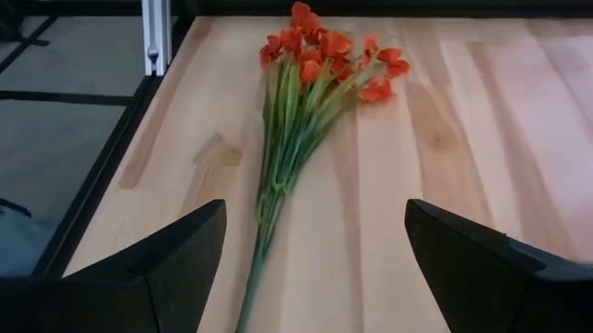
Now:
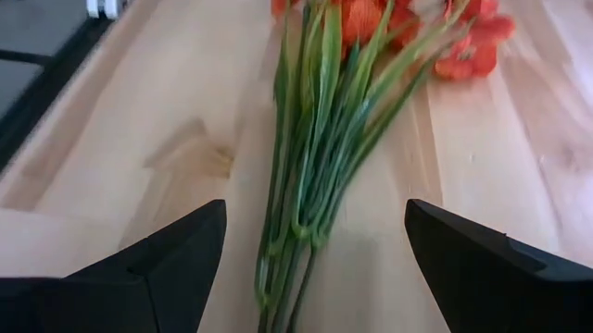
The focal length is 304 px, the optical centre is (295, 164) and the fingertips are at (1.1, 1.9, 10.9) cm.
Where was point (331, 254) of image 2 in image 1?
[294, 210]
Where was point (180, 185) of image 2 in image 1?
[212, 171]
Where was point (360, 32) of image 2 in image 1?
[310, 79]
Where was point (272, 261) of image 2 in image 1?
[263, 201]
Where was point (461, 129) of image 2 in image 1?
[375, 131]
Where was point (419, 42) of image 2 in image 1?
[348, 80]
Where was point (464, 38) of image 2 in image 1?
[379, 75]
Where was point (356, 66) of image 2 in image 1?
[308, 98]
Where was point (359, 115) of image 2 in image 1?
[311, 126]
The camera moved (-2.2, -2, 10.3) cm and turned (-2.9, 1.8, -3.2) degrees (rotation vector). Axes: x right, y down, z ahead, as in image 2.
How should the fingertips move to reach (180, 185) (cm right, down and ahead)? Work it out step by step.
Same point in image 1: (212, 171)
Lens distortion: small
Without the rotation = (212, 171) rotated by (2.9, -1.8, 3.2) degrees = (202, 151)
Disparity in y = 151 - 185 = -34 px
Pixels from centre = 151 - 164 = -13 px
Depth = (focal length × move down - pixels from centre × move ahead) / disparity = (304 × (-2) - (-13) × 10.3) / (-34) = (-608 - (-133.9)) / (-34) = -474.1 / (-34) = 13.9 cm
Right of the camera = (x - centre x) × depth / focal length = (180 - 295) × 13.9 / 304 = -5.3 cm
Down from the camera = (y - centre y) × depth / focal length = (185 - 164) × 13.9 / 304 = 1.0 cm
From the fingertips = (right, down, depth) - fingertips = (-5.3, 1.0, 13.9) - (1.1, 1.9, 10.9) = (-6.4, -0.9, 3.0) cm
If I closed now, would that point be between the fingertips? no
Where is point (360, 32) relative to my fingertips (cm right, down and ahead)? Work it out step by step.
Same point in image 1: (310, 79)
Lens distortion: small
Without the rotation = (310, 79) rotated by (2.9, -1.8, 3.2) degrees = (306, 63)
Disparity in x = 306 - 360 = -54 px
Pixels from centre = 306 - 295 = 11 px
Depth = (focal length × move right - pixels from centre × move ahead) / disparity = (304 × (-2.2) - 11 × 10.3) / (-54) = (-668.8 - 113.3) / (-54) = -782.1 / (-54) = 14.5 cm
Right of the camera = (x - centre x) × depth / focal length = (360 - 295) × 14.5 / 304 = 3.1 cm
Down from the camera = (y - centre y) × depth / focal length = (32 - 164) × 14.5 / 304 = -6.3 cm
From the fingertips = (right, down, depth) - fingertips = (3.1, -6.3, 14.5) - (1.1, 1.9, 10.9) = (2.0, -8.2, 3.6) cm
If I closed now, would that point be between the fingertips? no
